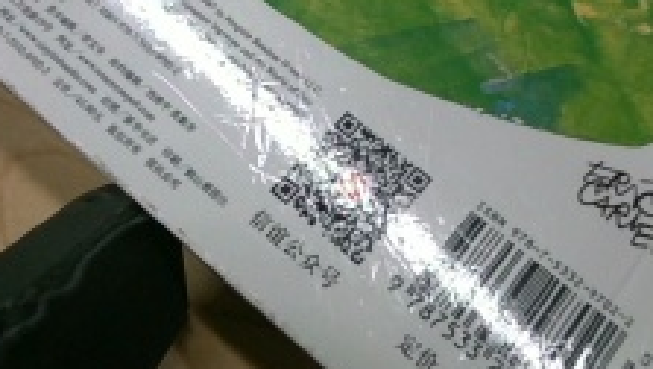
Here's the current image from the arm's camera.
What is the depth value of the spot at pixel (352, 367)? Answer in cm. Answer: 7.9cm
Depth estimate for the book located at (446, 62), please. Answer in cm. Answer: 9.1cm
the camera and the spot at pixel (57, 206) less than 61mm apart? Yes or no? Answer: no
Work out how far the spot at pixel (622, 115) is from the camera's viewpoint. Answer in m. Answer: 0.085m
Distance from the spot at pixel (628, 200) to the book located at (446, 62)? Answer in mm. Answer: 32mm
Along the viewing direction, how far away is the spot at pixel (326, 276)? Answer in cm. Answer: 8.3cm
